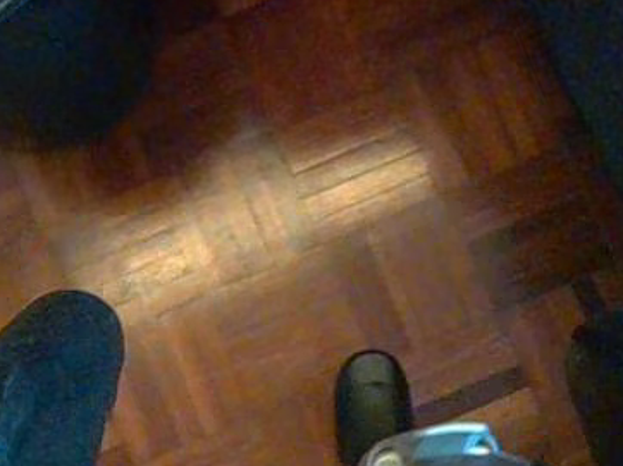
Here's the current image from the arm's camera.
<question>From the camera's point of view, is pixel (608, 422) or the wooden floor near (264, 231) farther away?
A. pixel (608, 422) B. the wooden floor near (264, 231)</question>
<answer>B.</answer>
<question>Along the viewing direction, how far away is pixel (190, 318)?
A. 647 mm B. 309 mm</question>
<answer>A.</answer>
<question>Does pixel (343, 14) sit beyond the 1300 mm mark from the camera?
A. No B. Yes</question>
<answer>A.</answer>
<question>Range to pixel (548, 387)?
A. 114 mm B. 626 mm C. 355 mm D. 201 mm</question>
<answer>B.</answer>
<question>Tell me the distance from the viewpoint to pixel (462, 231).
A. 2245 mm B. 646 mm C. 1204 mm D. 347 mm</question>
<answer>B.</answer>
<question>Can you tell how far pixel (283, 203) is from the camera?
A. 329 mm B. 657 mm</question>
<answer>B.</answer>
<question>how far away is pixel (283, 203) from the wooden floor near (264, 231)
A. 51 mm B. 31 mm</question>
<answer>B.</answer>
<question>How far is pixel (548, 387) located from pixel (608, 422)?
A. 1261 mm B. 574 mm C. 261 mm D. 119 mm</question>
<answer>B.</answer>
